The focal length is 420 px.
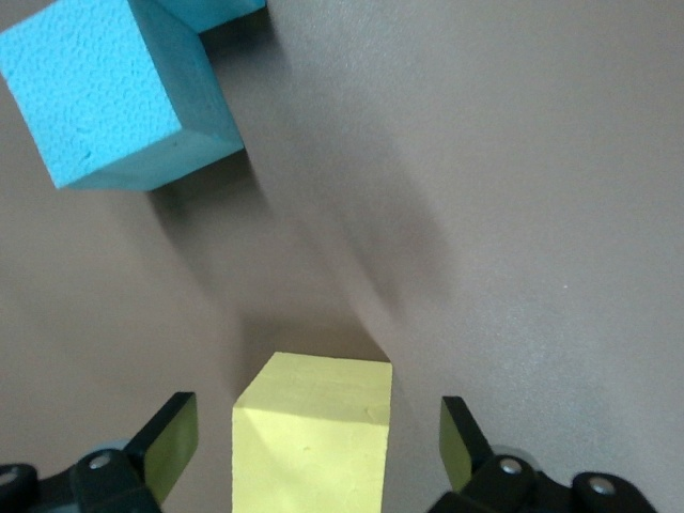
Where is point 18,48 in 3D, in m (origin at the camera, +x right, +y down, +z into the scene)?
(-0.121, -0.079, 0.153)

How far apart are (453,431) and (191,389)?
16.3 cm

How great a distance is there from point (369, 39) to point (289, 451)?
184 mm

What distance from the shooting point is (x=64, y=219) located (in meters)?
0.23

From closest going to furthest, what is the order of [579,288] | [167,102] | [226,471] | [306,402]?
[167,102]
[306,402]
[579,288]
[226,471]

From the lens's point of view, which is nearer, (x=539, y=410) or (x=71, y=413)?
(x=539, y=410)

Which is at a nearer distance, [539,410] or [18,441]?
[539,410]

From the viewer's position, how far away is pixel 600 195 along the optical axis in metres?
0.19

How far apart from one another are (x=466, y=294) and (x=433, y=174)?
0.06 metres

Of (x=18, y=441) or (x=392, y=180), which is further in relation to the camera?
(x=18, y=441)

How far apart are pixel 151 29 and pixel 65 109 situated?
4.4 centimetres

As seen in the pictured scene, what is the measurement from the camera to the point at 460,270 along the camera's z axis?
20.3 cm

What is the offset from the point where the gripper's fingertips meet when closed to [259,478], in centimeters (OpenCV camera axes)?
(-2.5, 2.7, 0.5)

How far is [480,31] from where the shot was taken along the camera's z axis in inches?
7.24

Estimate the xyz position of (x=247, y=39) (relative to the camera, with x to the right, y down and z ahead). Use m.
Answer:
(-0.048, -0.108, 0.200)

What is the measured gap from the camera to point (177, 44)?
17.4 centimetres

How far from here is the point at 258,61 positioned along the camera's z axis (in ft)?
0.66

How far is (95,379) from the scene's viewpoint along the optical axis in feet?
0.80

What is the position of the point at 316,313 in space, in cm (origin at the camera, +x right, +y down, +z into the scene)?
(-1.5, 2.8, 21.7)

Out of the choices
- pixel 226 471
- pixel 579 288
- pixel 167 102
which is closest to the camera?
pixel 167 102

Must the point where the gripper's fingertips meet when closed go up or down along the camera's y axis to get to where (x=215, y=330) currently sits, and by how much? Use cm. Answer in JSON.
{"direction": "up", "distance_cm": 2.4}

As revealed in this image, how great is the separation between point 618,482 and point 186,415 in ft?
0.42

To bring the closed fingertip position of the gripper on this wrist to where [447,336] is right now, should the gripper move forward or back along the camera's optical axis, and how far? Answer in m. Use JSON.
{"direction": "forward", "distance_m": 0.045}

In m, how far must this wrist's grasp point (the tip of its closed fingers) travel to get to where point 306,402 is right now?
0.01

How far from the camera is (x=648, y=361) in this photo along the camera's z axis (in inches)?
7.73

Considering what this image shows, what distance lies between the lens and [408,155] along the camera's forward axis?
197 millimetres

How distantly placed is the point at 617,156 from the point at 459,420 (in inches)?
5.55
